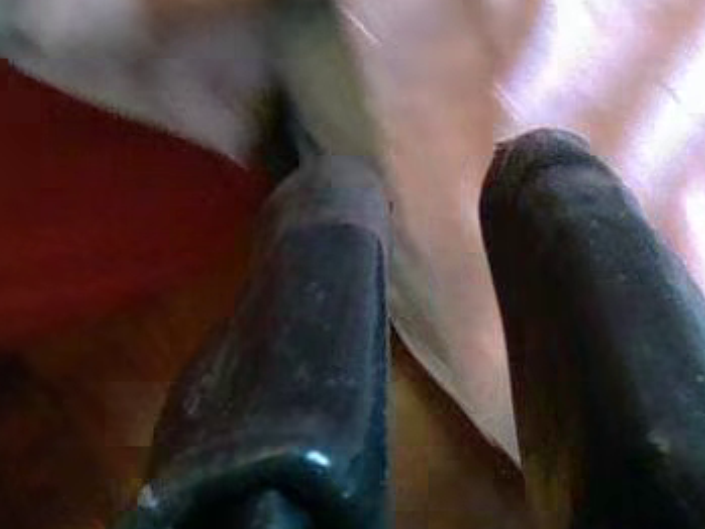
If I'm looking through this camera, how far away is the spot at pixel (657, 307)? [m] 0.063
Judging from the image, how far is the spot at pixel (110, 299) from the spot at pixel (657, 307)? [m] 0.825
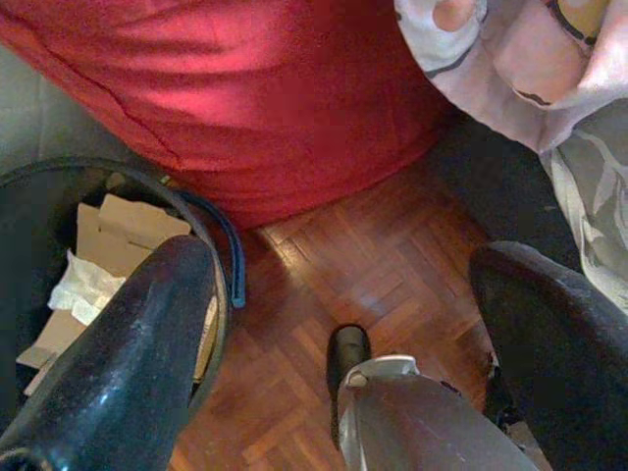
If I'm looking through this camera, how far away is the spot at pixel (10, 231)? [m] 0.414
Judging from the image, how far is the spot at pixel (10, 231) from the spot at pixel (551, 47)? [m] 0.514
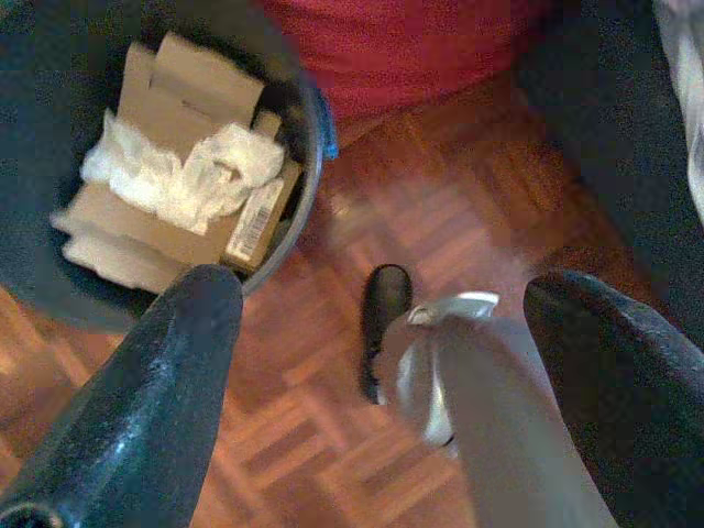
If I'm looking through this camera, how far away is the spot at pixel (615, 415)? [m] 0.071
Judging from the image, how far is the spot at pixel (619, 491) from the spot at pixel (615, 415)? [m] 0.012
